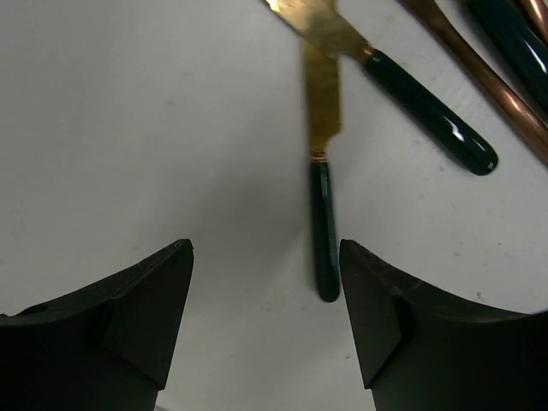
Which is nearer to the camera, would you say: the surface at (116, 280) or the surface at (242, 138)?
=> The surface at (116, 280).
How far is the surface at (418, 225) from where the picture was taken? [inches]
=> 7.0 in.
How far apart are the surface at (418, 225) and the surface at (110, 127) in real space, point to point? [inches]
=> 6.4 in.
Which lies at the greater depth: the surface at (65, 360) or the surface at (500, 181)?
=> The surface at (500, 181).
Which is nearer in depth, the surface at (462, 357) or the surface at (110, 127)?
=> The surface at (462, 357).
What's the length of the vector from the surface at (242, 138) to the surface at (116, 280)? [inches]
=> 3.5 in.
For the log: distance between the surface at (462, 357) and the surface at (65, 360)? [inches]
=> 2.8 in.
